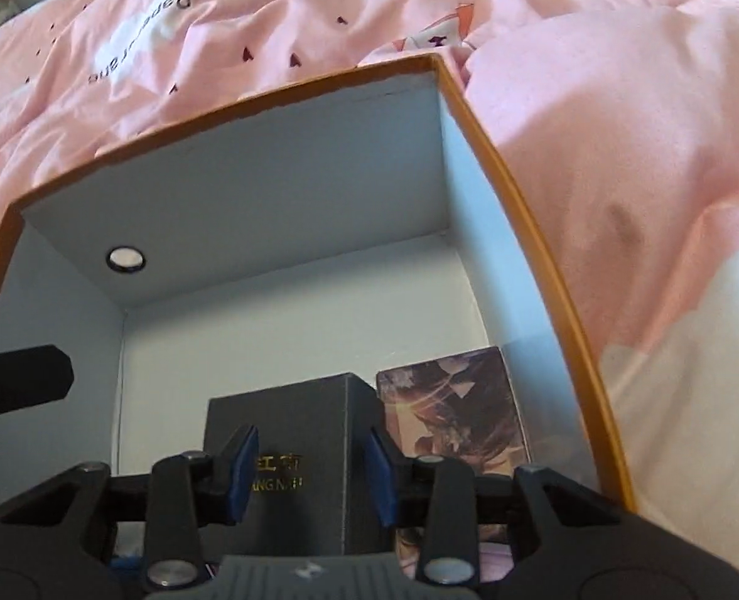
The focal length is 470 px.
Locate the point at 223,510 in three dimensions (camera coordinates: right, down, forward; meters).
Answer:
(-0.029, 0.042, 0.085)

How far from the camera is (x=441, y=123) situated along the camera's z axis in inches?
7.74

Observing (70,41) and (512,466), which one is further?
(70,41)

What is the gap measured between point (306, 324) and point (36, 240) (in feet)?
0.499

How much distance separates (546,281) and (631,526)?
6.7 centimetres

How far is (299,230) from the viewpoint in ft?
0.794

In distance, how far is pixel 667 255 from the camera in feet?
0.494

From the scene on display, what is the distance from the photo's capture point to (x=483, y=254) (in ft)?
0.604

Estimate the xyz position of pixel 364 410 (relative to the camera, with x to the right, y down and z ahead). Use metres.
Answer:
(-0.001, 0.035, 0.148)

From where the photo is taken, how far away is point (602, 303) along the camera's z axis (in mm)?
158

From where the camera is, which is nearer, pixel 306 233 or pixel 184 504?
pixel 184 504

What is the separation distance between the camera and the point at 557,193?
0.177m

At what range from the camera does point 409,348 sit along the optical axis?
0.230m

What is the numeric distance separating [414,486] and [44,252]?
220 mm

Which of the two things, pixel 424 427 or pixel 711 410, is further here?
pixel 424 427

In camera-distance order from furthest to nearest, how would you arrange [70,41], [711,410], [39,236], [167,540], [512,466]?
[70,41] > [39,236] > [512,466] > [711,410] > [167,540]

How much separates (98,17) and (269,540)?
0.640 meters

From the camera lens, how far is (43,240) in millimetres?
203

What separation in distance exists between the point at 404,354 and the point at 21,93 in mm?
653

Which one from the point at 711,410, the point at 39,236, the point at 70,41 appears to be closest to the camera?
the point at 711,410

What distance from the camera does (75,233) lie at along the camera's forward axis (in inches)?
8.15

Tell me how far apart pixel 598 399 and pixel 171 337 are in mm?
234

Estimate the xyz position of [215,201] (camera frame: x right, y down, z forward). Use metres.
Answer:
(-0.073, -0.048, 0.214)
